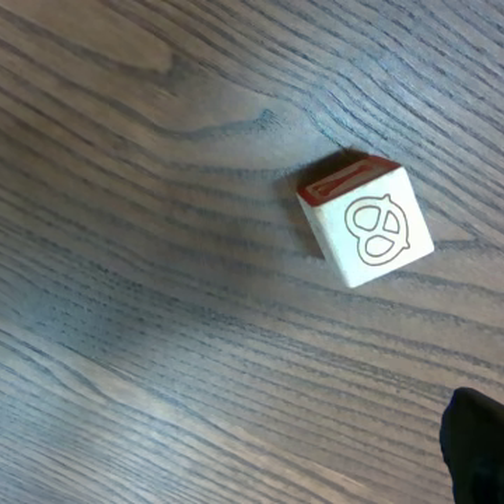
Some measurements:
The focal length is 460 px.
how far to the cube at pixel <359, 203> from the fingertips
In mm, please. No need to be exact. Say it as you would aloud. eighty-one millimetres
